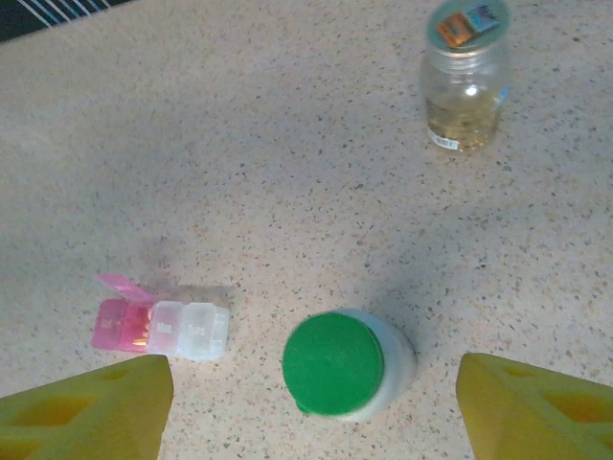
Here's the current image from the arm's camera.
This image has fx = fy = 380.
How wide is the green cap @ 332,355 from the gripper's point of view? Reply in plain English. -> 4.0 centimeters, roughly.
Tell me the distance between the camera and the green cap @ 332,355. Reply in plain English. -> Looks like 14.5 centimeters.
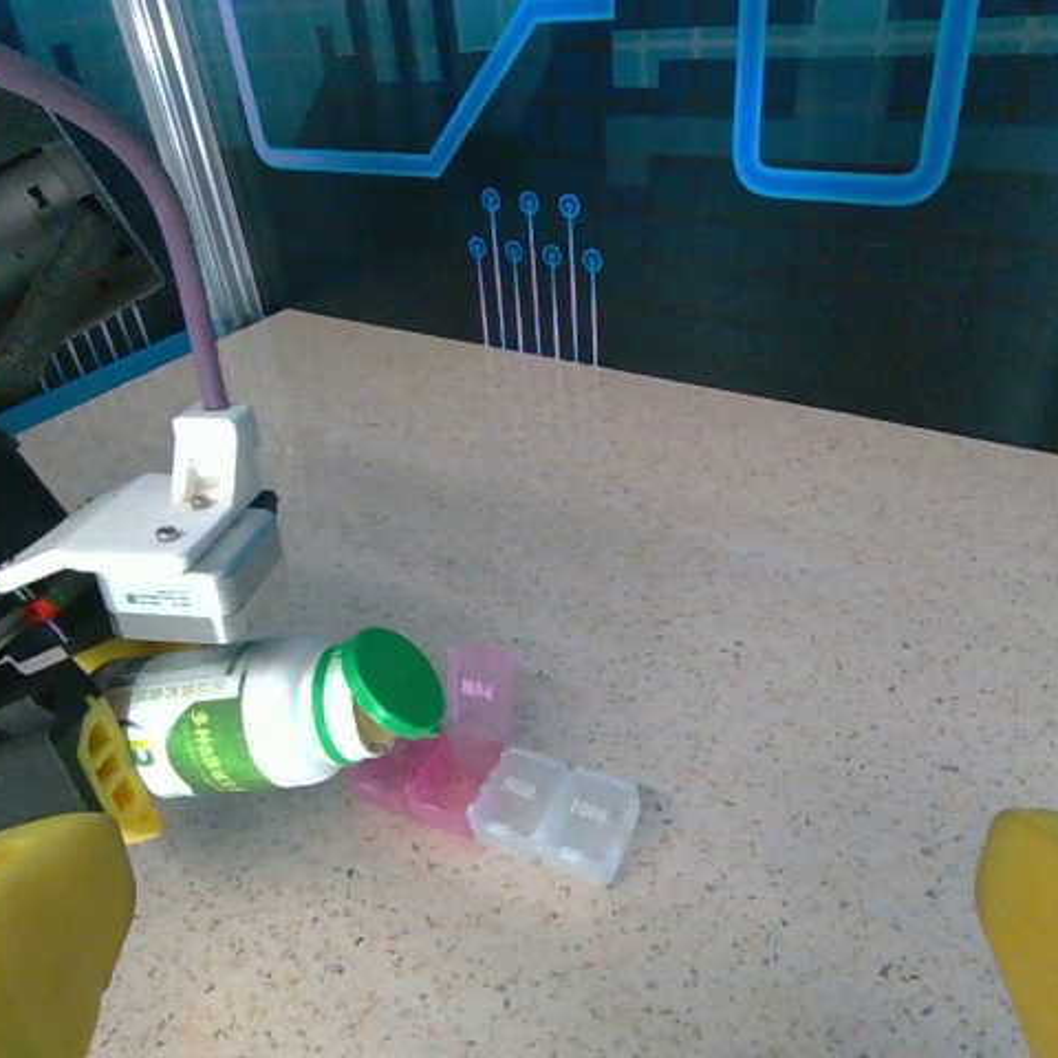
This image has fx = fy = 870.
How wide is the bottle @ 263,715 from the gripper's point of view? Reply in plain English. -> 4.5 centimeters, roughly.
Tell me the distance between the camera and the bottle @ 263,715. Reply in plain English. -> Looks like 26.5 centimeters.
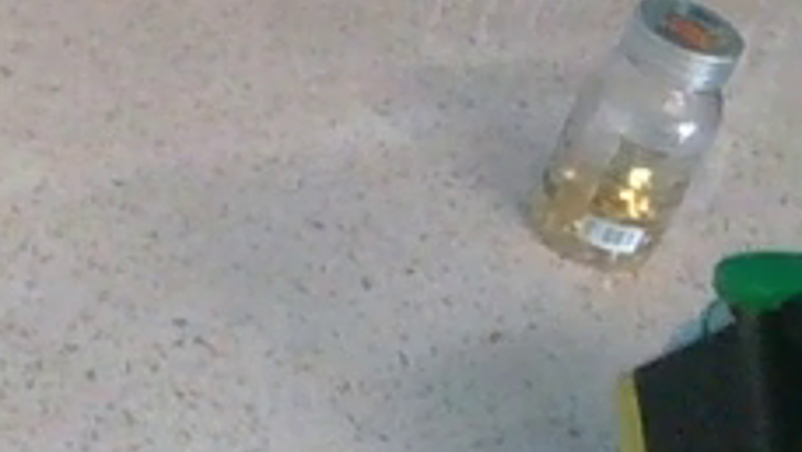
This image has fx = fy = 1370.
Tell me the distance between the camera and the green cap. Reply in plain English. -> Looks like 34.2 centimeters.
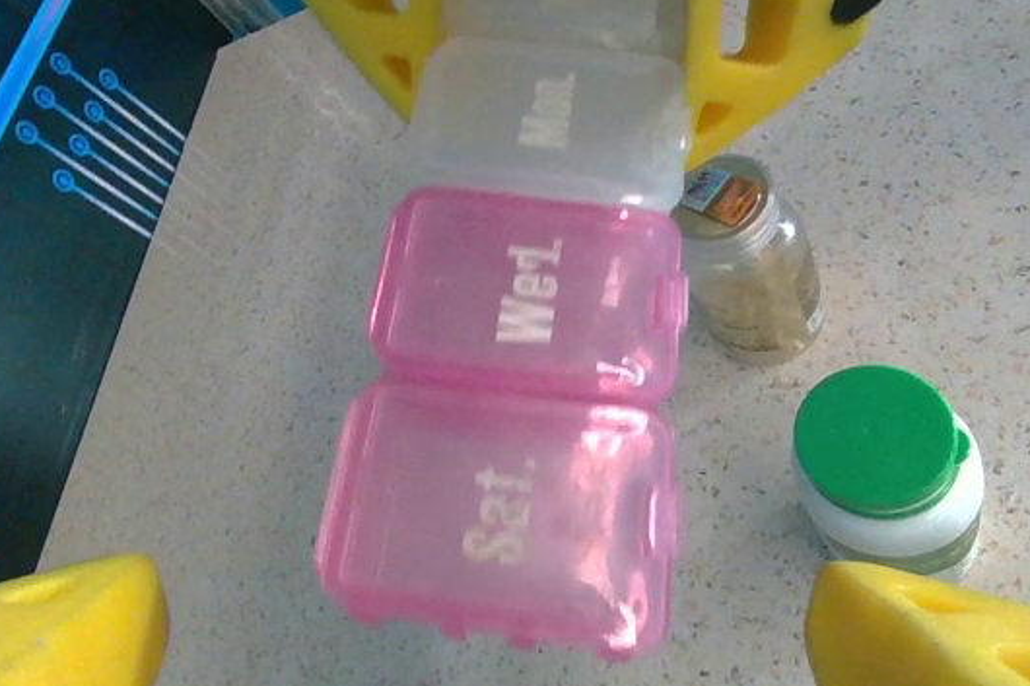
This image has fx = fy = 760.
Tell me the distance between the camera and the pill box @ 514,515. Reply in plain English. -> Looks like 8.5 centimeters.
